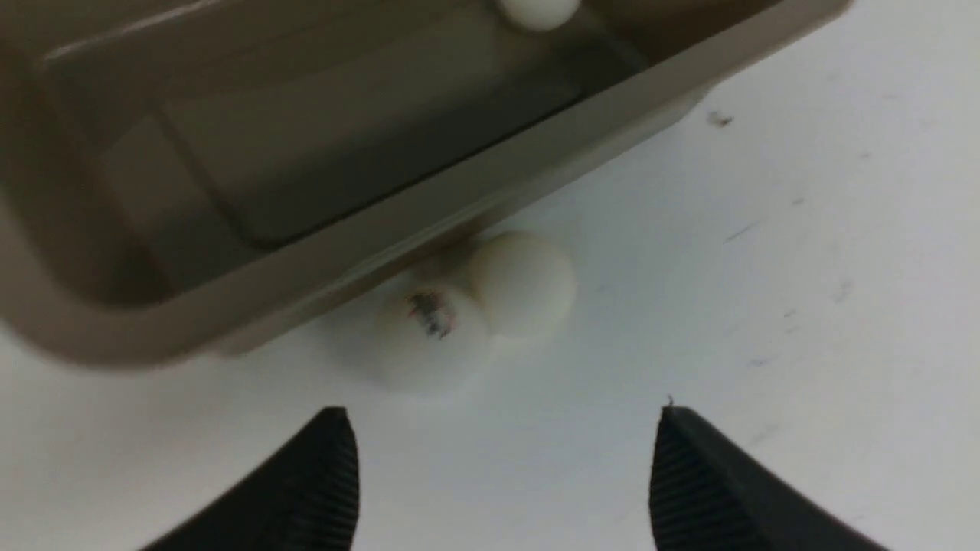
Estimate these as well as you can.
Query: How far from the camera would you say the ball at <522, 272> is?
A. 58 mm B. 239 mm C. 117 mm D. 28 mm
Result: B
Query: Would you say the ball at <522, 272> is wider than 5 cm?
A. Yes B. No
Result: B
